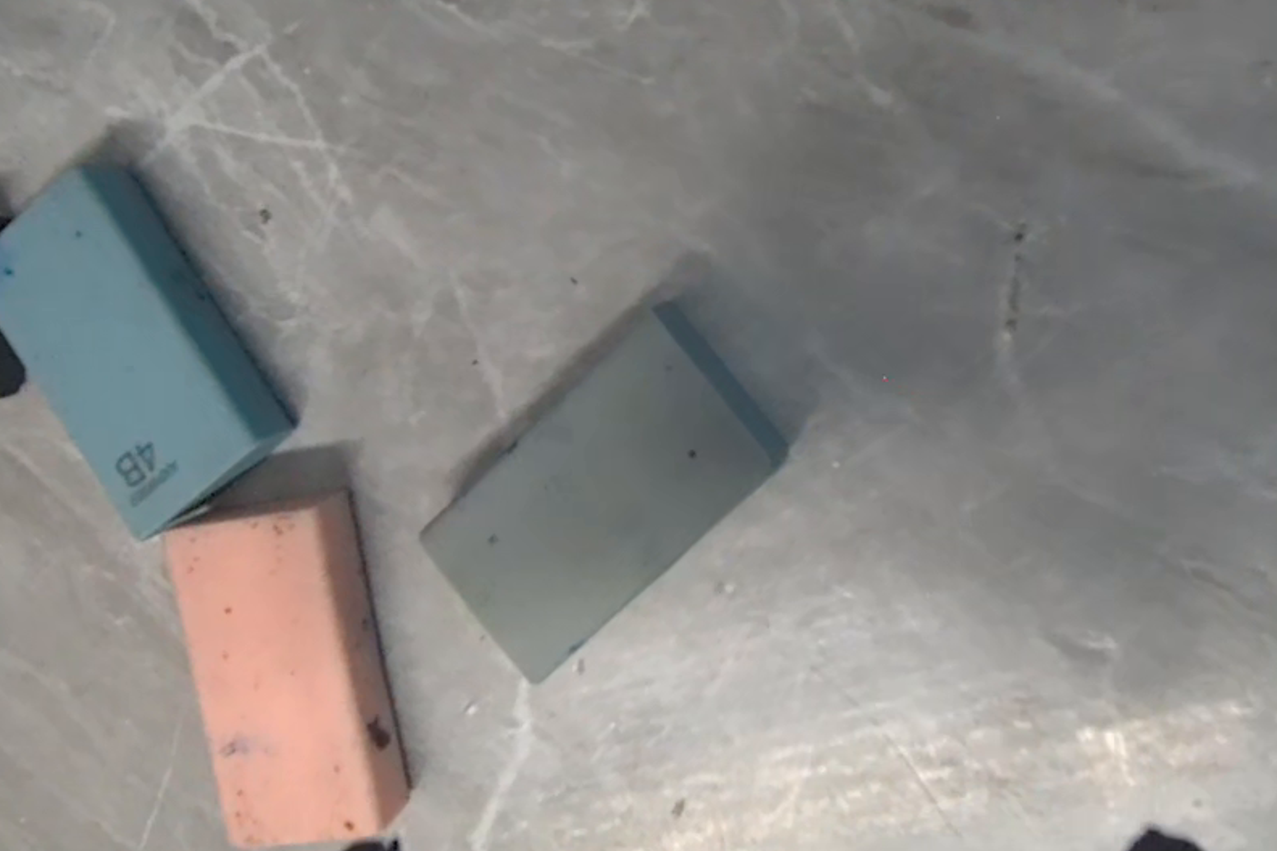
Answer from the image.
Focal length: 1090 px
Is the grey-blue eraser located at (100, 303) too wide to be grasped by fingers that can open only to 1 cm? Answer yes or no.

yes

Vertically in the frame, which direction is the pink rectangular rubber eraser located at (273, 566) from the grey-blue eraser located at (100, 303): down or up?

down

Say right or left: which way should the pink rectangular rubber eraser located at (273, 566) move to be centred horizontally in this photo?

right

